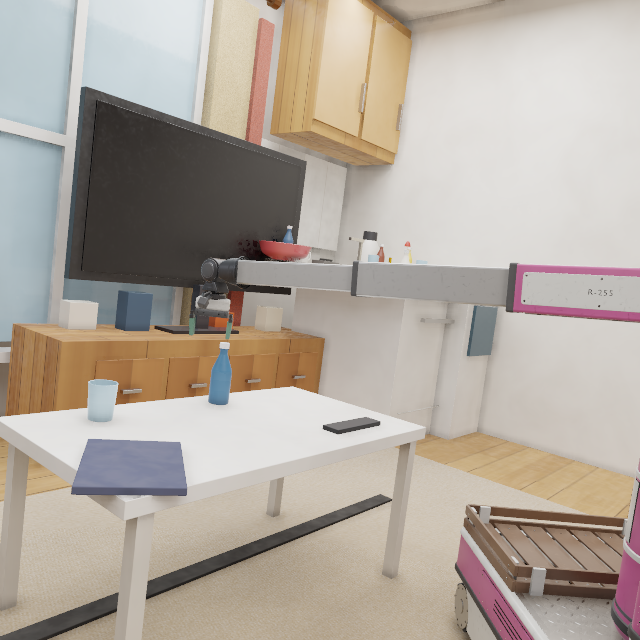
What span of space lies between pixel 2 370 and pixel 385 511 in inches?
74.31

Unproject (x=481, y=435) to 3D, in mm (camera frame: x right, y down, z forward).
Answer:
(1005, 718, 3627)

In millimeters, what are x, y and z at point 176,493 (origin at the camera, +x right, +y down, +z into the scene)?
(-251, 304, 1021)

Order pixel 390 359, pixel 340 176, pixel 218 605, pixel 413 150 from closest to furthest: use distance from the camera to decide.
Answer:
pixel 218 605
pixel 390 359
pixel 413 150
pixel 340 176

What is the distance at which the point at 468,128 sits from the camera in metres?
3.781

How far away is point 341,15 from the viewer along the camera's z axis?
3477mm

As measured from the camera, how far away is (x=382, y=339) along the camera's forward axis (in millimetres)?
3159

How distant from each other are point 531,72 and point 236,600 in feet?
10.976

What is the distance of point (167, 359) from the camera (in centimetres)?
259.6

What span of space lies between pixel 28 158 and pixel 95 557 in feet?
5.827

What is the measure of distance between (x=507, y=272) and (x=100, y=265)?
75.05 inches

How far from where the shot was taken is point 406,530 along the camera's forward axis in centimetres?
208.4

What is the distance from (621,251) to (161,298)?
2.527 meters

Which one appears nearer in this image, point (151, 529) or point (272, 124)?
point (151, 529)

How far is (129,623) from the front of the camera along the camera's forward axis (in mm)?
1029

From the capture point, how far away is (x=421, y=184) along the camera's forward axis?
3.998 meters

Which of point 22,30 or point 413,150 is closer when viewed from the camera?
point 22,30

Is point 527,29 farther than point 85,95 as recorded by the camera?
Yes

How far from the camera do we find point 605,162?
3246 mm

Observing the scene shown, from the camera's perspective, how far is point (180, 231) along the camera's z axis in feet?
9.345

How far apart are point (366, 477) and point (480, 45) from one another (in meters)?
2.837

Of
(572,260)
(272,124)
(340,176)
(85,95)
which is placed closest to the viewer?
(85,95)

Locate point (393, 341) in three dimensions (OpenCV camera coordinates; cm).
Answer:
(39.2, 11.5, 311.3)
